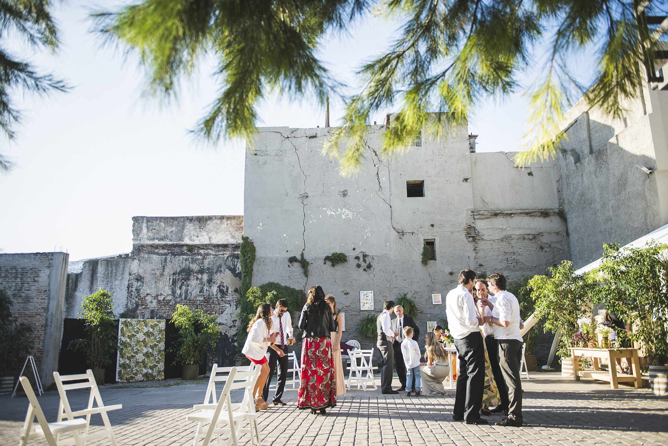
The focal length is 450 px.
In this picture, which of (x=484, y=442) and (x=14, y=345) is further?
(x=14, y=345)

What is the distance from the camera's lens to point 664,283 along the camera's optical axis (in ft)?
21.6

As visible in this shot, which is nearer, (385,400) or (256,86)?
(256,86)

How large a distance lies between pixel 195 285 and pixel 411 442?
11.3 m

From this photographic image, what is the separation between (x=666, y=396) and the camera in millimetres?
6301

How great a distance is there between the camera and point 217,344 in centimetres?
1382

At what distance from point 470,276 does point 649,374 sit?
3.98 m

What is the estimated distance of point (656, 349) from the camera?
653 cm

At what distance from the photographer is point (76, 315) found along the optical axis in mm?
14719

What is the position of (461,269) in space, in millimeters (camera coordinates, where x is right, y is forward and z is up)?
(3910, 13766, -1411)

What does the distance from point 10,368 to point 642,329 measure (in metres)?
12.4

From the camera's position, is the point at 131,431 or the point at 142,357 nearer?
the point at 131,431

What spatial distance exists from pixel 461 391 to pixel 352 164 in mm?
3138

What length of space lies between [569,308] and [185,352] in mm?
9050

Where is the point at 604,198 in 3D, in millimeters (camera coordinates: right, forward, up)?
(7368, 12258, 674)

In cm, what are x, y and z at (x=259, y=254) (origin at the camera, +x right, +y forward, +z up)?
(-237, 1419, -98)

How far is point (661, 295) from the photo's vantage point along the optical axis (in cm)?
646

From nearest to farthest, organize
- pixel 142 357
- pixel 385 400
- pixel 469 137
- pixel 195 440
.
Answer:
pixel 195 440 < pixel 385 400 < pixel 142 357 < pixel 469 137

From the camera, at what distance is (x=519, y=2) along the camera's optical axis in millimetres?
2689

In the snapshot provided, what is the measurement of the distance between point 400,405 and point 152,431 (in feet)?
10.9

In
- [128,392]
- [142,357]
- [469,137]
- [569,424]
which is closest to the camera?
[569,424]

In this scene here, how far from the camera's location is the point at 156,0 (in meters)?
2.03

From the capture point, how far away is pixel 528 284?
989 centimetres
